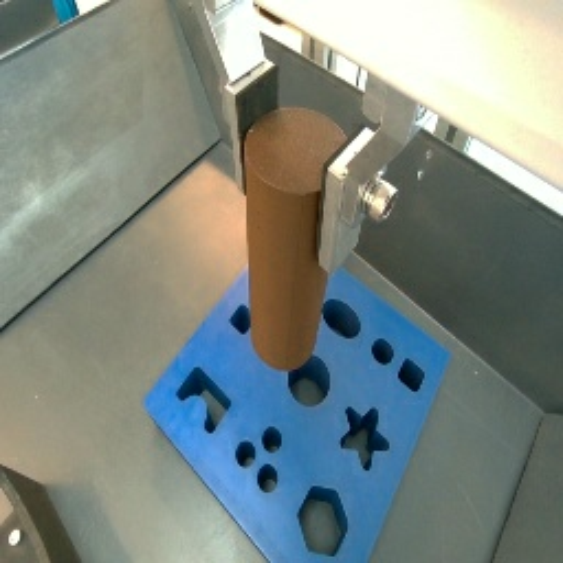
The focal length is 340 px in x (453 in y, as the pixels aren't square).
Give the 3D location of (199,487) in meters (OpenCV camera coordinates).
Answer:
(-0.079, 0.161, 0.355)

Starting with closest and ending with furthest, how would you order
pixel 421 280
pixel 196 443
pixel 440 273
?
pixel 196 443, pixel 440 273, pixel 421 280

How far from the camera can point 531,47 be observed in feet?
0.202

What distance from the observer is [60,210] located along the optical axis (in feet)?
1.542

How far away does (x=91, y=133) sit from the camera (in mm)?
491

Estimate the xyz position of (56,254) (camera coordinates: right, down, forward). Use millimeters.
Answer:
(-301, -28, 467)

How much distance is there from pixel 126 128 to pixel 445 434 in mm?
528

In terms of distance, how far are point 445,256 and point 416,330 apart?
0.239ft

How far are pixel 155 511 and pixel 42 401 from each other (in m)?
0.173

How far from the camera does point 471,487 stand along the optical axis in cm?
35.1

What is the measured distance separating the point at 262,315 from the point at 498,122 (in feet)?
0.380

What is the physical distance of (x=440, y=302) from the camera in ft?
1.368

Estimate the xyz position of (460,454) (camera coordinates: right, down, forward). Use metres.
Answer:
(0.199, 0.139, 0.365)

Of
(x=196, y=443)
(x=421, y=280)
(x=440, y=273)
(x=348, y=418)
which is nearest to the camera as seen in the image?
(x=196, y=443)

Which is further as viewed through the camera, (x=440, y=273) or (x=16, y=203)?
(x=16, y=203)

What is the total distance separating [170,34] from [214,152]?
150 millimetres

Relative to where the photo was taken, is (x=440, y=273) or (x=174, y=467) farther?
(x=440, y=273)

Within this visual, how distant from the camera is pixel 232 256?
1.599 ft

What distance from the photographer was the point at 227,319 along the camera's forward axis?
0.382 m

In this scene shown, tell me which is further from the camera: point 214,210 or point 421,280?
point 214,210

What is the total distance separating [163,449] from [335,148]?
33.3 centimetres

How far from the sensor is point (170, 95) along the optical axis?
54.6 centimetres

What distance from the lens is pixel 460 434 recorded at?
37.4 centimetres
